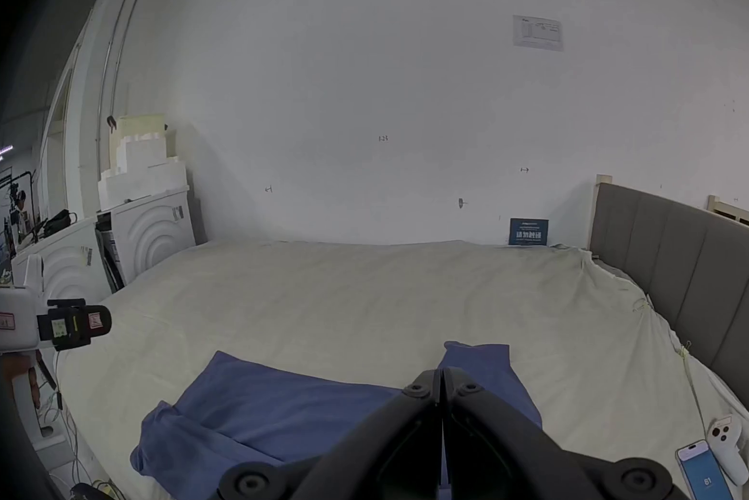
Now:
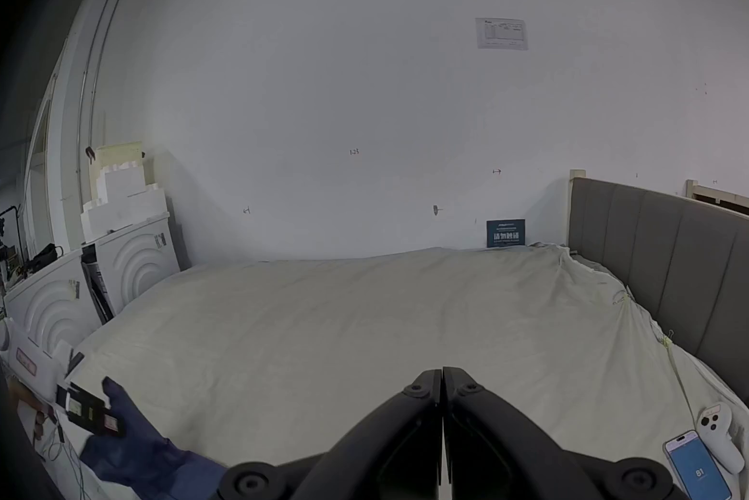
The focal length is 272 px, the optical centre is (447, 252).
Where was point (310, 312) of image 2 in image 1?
[329, 295]
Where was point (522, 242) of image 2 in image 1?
[543, 242]
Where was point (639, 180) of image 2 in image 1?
[663, 190]
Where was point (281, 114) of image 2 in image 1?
[310, 95]
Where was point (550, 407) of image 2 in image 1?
[570, 407]
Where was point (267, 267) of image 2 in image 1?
[285, 247]
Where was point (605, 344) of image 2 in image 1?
[625, 349]
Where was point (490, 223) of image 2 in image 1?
[514, 221]
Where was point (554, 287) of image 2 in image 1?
[576, 290]
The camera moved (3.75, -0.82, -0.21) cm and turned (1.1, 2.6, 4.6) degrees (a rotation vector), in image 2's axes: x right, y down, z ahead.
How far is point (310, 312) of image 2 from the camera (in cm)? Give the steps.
In image 1: (329, 295)
Lens distortion: too large to triangulate
Depth by eye: about 70.1 cm
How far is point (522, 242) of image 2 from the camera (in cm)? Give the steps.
In image 1: (543, 242)
Lens distortion: small
Without the rotation = (543, 242) rotated by (-1.1, -2.6, -4.6) degrees = (528, 240)
Shift in x = 528 - 522 = 6 px, too small to triangulate
Depth by eye: about 123.8 cm
